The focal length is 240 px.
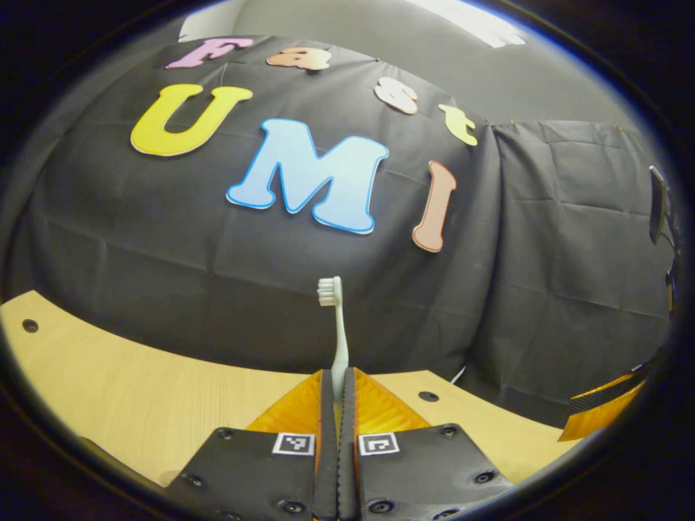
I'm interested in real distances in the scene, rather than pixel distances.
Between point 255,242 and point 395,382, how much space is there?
1.925 ft

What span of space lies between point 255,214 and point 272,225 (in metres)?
0.06

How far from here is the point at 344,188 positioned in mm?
687

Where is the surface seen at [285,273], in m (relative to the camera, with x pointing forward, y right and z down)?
(0.631, -0.173, 0.042)

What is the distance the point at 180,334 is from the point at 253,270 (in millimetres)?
314

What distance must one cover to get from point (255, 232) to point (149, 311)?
412mm

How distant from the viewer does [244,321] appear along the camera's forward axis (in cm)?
58.8

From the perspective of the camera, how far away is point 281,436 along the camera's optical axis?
2.24 inches

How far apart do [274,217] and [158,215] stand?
34.4 cm

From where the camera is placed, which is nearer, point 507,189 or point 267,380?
point 267,380

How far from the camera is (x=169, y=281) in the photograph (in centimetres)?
48.9

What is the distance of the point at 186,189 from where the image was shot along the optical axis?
49.8 centimetres

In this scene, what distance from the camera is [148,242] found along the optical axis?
455 mm

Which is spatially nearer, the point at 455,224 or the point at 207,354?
the point at 207,354

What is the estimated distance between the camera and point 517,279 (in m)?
0.85

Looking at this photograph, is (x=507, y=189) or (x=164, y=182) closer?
(x=164, y=182)

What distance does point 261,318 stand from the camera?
0.61 meters

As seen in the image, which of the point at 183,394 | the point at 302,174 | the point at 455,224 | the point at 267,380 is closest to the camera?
the point at 183,394

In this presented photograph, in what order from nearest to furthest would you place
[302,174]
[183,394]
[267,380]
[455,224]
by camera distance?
1. [183,394]
2. [267,380]
3. [302,174]
4. [455,224]

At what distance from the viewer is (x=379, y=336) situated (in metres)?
0.78

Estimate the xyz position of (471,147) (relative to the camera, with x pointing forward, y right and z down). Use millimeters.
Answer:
(958, 657, -683)

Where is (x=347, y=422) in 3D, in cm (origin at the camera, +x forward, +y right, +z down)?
(7.1, 0.1, 7.3)

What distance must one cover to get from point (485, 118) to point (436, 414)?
5.603 feet
